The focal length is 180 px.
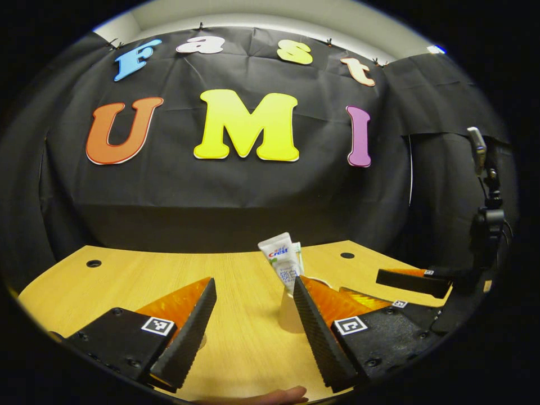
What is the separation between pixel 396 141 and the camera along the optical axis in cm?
71.3

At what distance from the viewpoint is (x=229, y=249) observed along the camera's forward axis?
56.2 centimetres

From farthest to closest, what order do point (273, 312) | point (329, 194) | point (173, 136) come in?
1. point (329, 194)
2. point (173, 136)
3. point (273, 312)

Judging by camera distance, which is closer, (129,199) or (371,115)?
(129,199)

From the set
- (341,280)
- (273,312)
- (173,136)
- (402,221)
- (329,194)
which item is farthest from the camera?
(402,221)

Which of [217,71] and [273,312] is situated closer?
[273,312]

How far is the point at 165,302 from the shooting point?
8.3 cm

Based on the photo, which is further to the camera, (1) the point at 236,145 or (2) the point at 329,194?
(2) the point at 329,194

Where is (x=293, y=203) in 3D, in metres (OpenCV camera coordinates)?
(0.081, 0.003, 0.606)

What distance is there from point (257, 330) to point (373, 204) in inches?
28.19

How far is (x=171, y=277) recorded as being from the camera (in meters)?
0.36

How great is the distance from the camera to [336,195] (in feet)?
2.16

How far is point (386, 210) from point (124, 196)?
3.422 feet

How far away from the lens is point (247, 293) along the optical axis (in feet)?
1.11

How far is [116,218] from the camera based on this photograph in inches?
16.10

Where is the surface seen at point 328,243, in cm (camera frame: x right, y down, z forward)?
(23.9, 18.4, 68.2)

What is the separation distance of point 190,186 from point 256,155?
0.23 m

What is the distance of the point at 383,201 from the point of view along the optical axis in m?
0.72

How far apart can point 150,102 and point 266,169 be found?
50.3 cm

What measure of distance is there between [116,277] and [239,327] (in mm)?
330

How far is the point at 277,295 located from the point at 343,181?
1.737 feet

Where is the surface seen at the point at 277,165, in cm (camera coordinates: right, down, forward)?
(2.4, -13.7, 58.0)

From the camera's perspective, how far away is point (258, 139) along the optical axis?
55.4 centimetres
